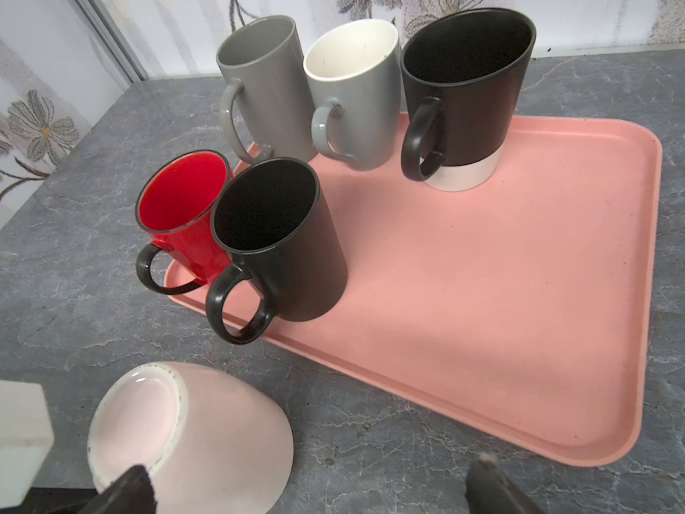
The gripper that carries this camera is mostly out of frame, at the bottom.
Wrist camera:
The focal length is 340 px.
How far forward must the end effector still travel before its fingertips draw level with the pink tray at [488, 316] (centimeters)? about 15.0 cm
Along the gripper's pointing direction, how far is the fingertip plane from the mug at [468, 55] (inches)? about 10.3 in
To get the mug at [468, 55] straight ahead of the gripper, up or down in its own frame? up
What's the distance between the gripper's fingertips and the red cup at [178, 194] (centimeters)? about 29.4 cm
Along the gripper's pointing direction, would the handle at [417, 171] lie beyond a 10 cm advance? yes
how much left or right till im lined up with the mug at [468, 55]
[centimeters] right 13.3 cm
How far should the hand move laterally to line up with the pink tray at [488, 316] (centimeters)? right 13.3 cm
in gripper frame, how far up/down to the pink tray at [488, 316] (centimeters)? down 4.1 cm
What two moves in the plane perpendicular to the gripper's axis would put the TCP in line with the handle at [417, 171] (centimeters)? right 8.4 cm and up 4.6 cm
